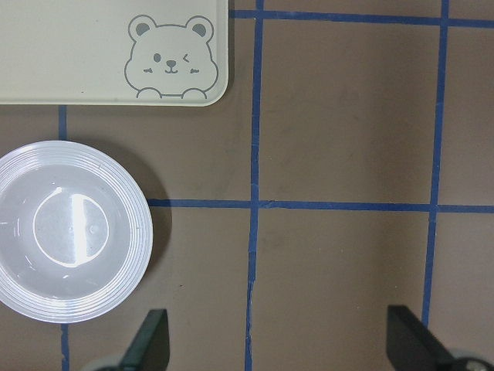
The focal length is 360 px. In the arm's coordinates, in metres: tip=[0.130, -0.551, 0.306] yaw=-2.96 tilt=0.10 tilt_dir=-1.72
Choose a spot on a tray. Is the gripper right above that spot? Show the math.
Tray: at (88, 52)
Where the gripper would land: (251, 225)
Error right in the image ≈ -0.198 m
Error up in the image ≈ 0.221 m
Image right, in the arm's axes = (cos(yaw), sin(yaw)) = (cos(-2.96), sin(-2.96)) = (-0.984, -0.181)
Image up, in the arm's axes = (-sin(yaw), cos(yaw)) = (0.181, -0.984)
Move = error right · image right + error up · image up = -0.198 · (-0.984, -0.181) + 0.221 · (0.181, -0.984) = (0.235, -0.182) m
Goal = tip + move = (0.130, -0.551) + (0.235, -0.182) = (0.365, -0.733) m
Length of the move = √(0.235² + (-0.182)²) = 0.297 m
Lined up (within 0.02 m)? 0.297 ≥ 0.02, so no
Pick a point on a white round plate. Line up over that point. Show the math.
White round plate: at (76, 224)
Where the gripper would land: (251, 225)
Error right in the image ≈ -0.225 m
Error up in the image ≈ 0.008 m
Image right, in the arm's axes = (cos(yaw), sin(yaw)) = (cos(-2.96), sin(-2.96)) = (-0.984, -0.181)
Image up, in the arm's axes = (-sin(yaw), cos(yaw)) = (0.181, -0.984)
Move = error right · image right + error up · image up = -0.225 · (-0.984, -0.181) + 0.008 · (0.181, -0.984) = (0.223, 0.033) m
Goal = tip + move = (0.130, -0.551) + (0.223, 0.033) = (0.353, -0.518) m
Length of the move = √(0.223² + 0.033²) = 0.225 m
Lined up already (within 0.02 m)? 0.225 ≥ 0.02, so no
